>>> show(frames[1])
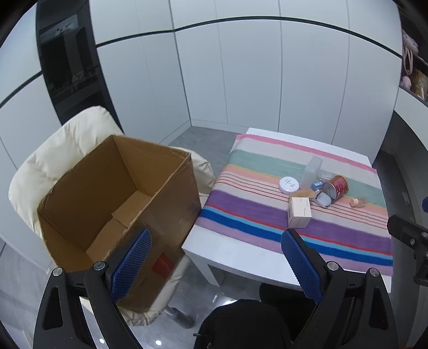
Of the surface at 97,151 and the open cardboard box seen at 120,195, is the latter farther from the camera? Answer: Yes.
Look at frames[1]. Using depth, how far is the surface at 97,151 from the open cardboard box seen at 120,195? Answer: 0.166 meters.
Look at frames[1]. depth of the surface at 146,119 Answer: 1.220 meters.
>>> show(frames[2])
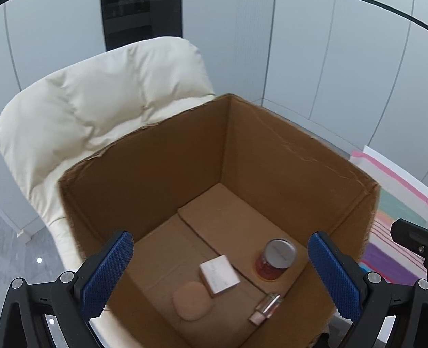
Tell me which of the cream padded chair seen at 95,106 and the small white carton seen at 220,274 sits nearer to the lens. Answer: The small white carton.
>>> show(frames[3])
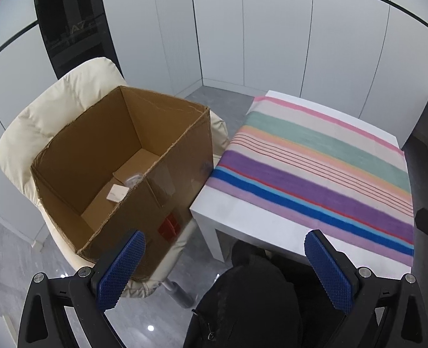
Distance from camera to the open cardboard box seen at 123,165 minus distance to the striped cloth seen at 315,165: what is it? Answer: 0.094 meters.
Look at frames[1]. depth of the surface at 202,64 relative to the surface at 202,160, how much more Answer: 0.747 meters.
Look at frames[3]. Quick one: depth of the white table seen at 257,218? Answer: 0.357 meters.
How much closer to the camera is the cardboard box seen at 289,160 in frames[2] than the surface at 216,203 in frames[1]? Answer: 0.104 meters.
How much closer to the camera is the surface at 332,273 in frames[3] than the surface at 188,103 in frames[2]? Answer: 0.416 meters.
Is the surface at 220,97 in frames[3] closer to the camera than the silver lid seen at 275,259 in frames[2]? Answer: No.
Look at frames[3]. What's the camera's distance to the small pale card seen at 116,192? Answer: 0.400 meters.
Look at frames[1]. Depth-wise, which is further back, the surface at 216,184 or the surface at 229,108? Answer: The surface at 229,108.
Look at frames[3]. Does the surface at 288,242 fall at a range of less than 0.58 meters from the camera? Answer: Yes.
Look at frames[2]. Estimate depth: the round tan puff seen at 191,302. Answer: 0.285 meters.
